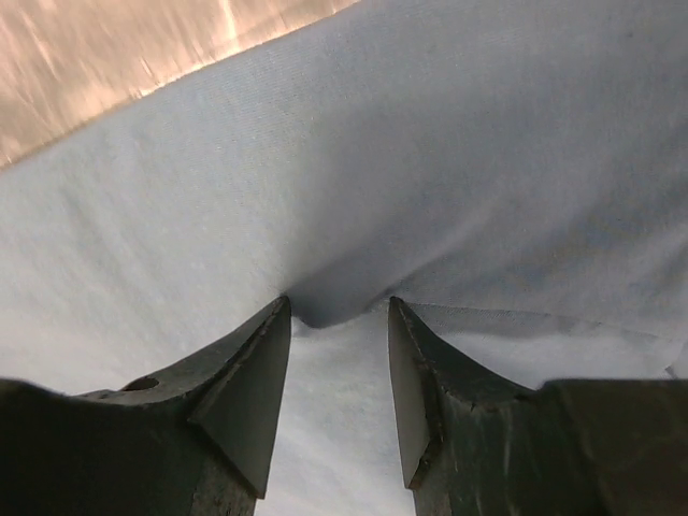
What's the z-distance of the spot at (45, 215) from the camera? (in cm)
The camera depth at the spot at (45, 215) is 16.3 centimeters.
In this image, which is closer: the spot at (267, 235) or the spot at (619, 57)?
From the camera's viewpoint, the closer of the spot at (267, 235) and the spot at (619, 57) is the spot at (619, 57).
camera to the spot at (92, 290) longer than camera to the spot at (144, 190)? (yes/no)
yes
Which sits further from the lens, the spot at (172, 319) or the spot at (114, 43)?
For the spot at (114, 43) versus the spot at (172, 319), the deeper object is the spot at (172, 319).
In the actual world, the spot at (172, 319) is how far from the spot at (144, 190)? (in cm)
Measured point to point, the spot at (172, 319) and the spot at (144, 190) are 5.9 centimeters apart.
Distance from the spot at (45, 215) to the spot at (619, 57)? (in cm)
The spot at (619, 57) and the spot at (45, 215) sit about 19.8 centimeters from each other.
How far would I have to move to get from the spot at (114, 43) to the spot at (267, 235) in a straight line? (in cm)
The spot at (267, 235) lies at a distance from the spot at (114, 43) of about 7.4 centimeters.
